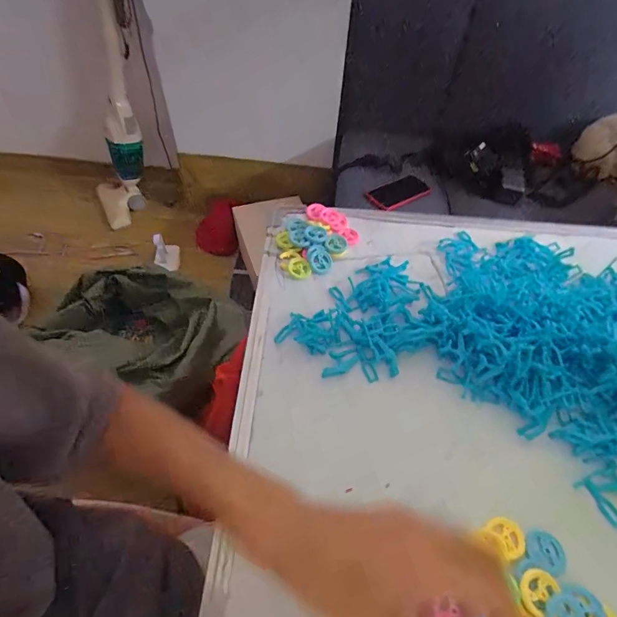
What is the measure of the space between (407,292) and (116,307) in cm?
64.2

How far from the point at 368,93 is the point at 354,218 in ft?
1.845

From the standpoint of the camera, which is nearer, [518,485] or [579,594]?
[579,594]

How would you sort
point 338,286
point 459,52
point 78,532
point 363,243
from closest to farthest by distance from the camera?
point 78,532 < point 338,286 < point 363,243 < point 459,52

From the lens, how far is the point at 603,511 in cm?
31.7

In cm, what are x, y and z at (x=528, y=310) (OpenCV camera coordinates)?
(23.3, 0.2, 39.9)

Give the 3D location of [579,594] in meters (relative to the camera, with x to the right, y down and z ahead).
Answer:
(0.199, 0.210, 0.276)

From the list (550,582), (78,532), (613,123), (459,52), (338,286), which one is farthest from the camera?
(613,123)

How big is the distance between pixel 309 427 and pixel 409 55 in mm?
842

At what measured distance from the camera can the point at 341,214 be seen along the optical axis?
0.527m

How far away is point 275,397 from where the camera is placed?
370 millimetres

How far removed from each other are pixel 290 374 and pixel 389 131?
80.4cm

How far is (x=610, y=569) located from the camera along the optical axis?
11.64 inches

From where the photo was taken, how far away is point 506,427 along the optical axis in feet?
1.173

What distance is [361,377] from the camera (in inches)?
15.05

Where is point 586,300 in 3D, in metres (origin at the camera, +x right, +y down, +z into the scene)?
(0.307, -0.009, 0.417)

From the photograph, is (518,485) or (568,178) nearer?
(518,485)

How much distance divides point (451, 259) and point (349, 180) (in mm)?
605

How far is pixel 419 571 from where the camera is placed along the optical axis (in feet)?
0.706

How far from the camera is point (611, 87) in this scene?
89.4cm

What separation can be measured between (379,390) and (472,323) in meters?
0.114

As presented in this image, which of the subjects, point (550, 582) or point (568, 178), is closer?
point (550, 582)

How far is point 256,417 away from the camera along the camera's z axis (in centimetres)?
35.7
